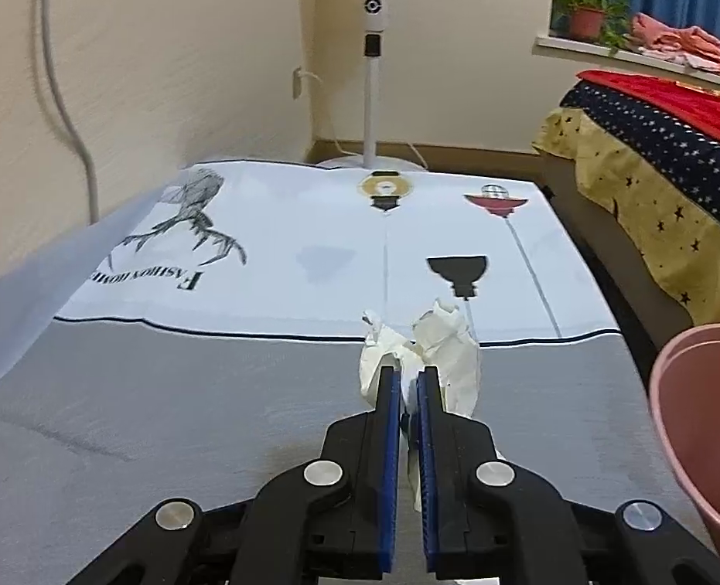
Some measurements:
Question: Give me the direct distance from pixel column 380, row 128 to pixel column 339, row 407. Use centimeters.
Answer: 141.0 cm

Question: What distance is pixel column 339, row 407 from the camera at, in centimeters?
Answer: 29.3 cm

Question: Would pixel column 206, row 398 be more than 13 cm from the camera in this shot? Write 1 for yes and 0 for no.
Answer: 1

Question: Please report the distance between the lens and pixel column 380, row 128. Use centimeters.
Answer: 155.4 cm

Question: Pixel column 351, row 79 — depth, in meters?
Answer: 1.469 m

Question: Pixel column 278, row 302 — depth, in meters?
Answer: 0.385 m

